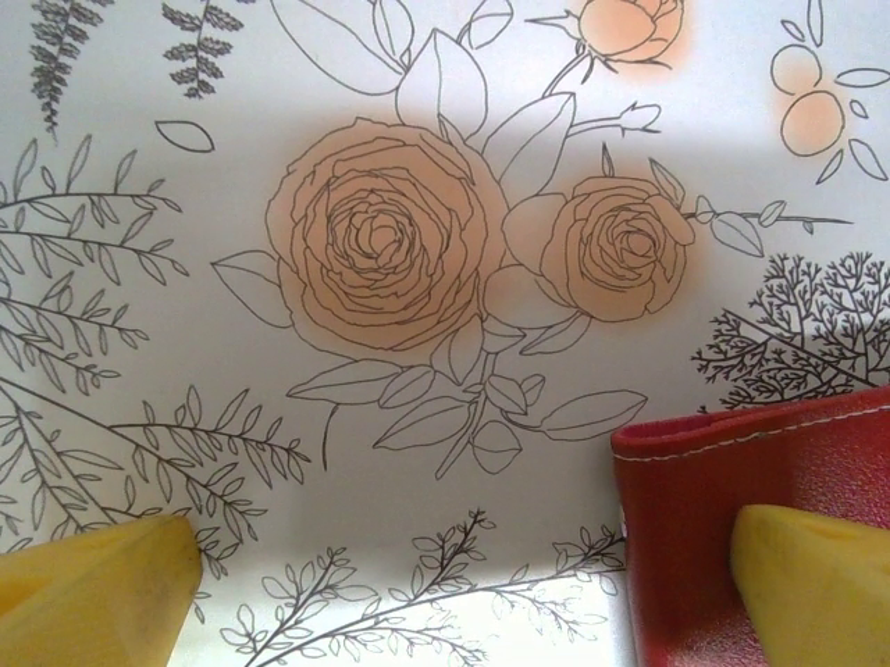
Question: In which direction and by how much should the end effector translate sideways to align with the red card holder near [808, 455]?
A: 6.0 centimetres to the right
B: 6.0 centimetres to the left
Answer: A: 6.0 centimetres to the right

